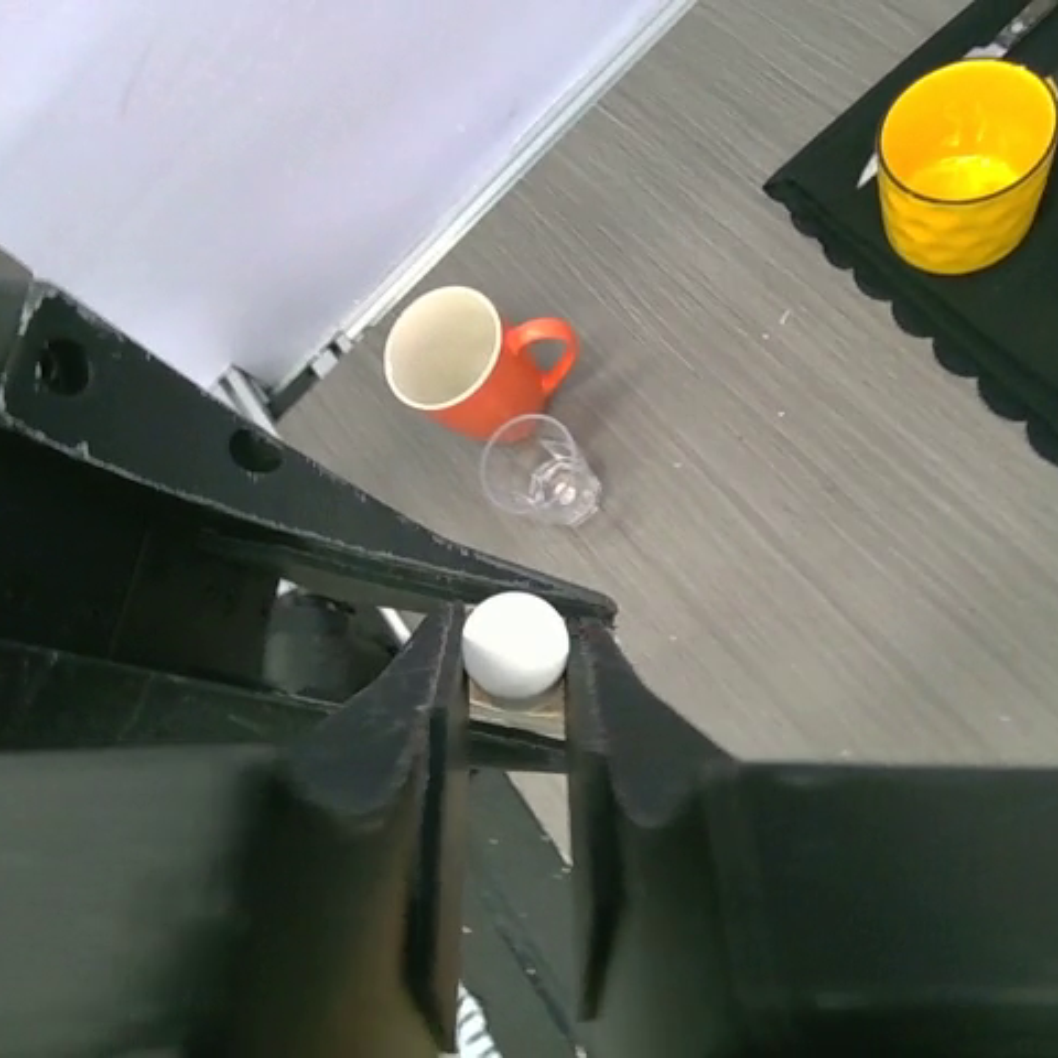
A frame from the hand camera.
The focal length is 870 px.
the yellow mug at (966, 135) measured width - 9.2 cm
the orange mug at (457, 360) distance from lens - 56.8 cm
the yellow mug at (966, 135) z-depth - 49.6 cm
